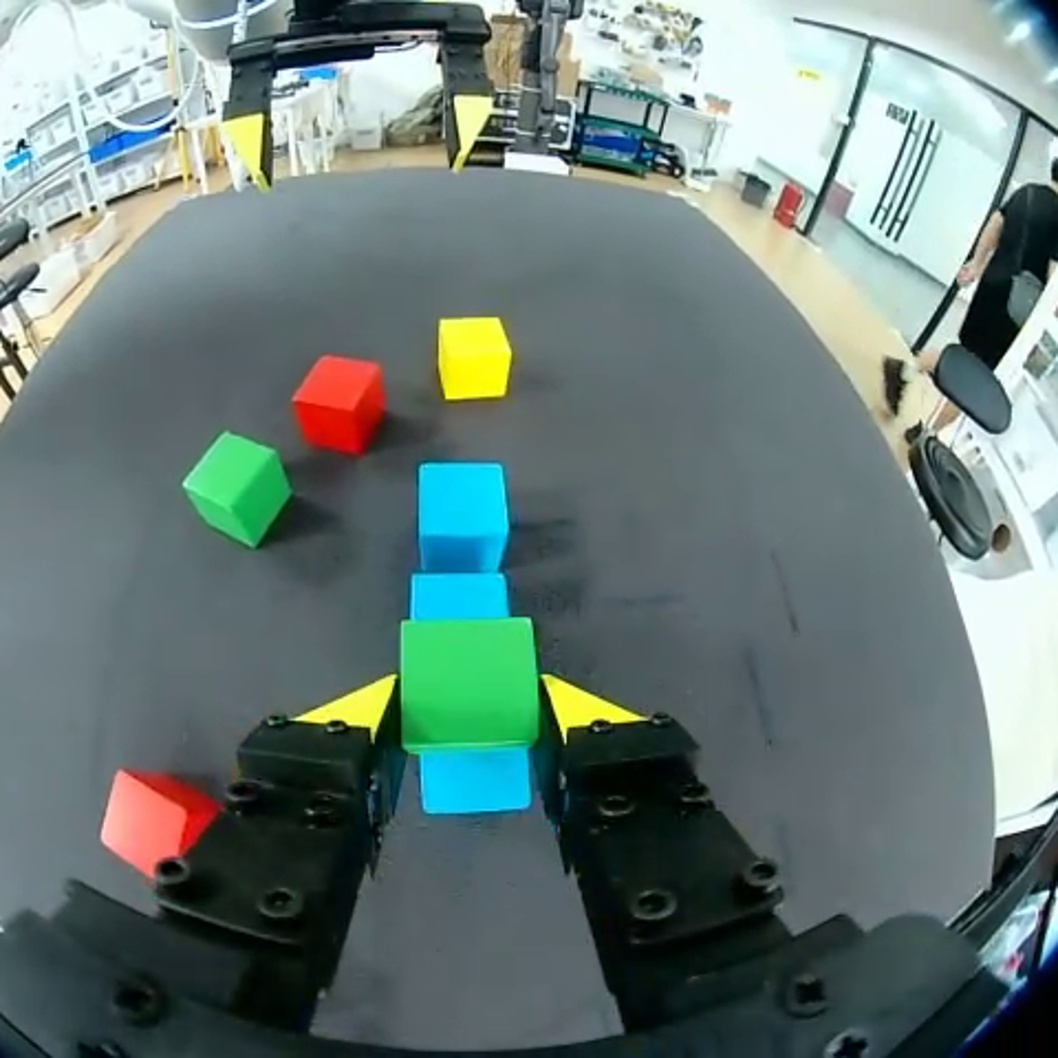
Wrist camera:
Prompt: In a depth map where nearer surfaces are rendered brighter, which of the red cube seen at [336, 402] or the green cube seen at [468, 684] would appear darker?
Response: The red cube.

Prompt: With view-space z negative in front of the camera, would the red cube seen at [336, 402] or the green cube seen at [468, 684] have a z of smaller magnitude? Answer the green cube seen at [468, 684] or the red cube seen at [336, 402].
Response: The green cube.

